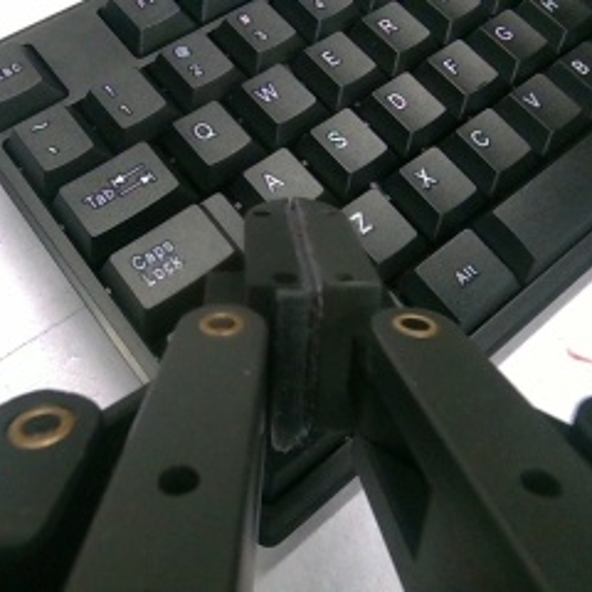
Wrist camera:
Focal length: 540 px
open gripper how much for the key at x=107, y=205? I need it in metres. 0.017
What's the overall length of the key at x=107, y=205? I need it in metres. 0.025
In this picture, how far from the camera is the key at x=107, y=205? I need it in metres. 0.109
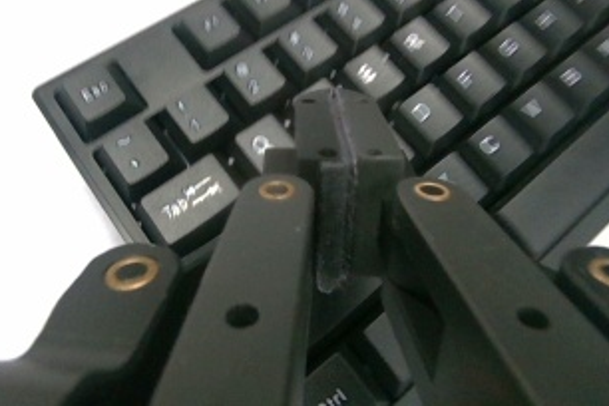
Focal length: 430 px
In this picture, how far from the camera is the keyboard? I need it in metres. 0.132
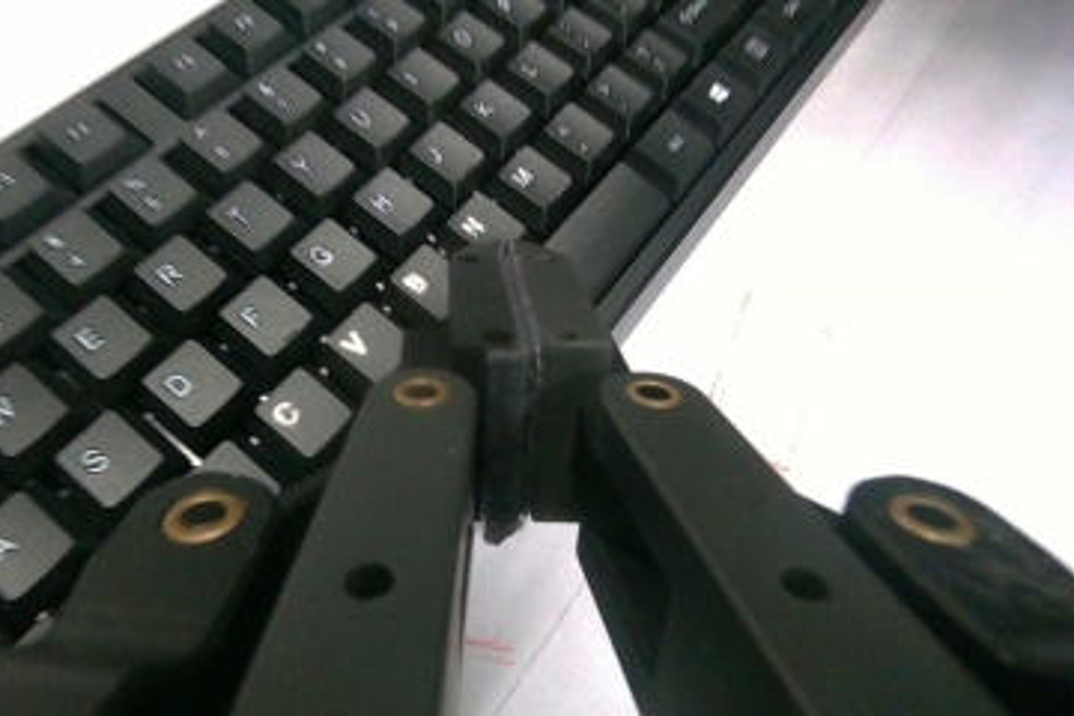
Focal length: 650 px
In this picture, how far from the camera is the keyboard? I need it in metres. 0.123
